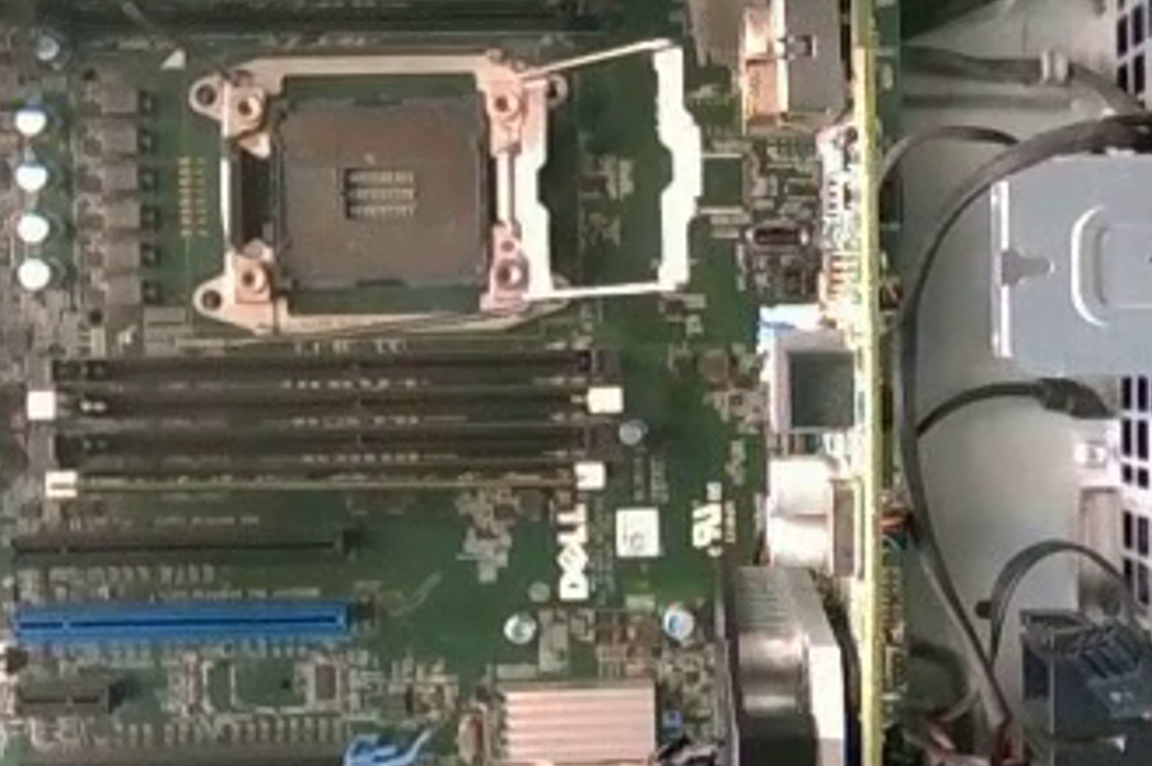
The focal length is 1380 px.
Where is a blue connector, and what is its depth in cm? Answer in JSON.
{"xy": [96, 620], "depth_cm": 37.1}
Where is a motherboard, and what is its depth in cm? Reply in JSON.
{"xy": [337, 274], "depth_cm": 37.6}
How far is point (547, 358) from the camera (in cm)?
37.7
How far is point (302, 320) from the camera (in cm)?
37.7
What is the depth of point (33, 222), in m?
0.367
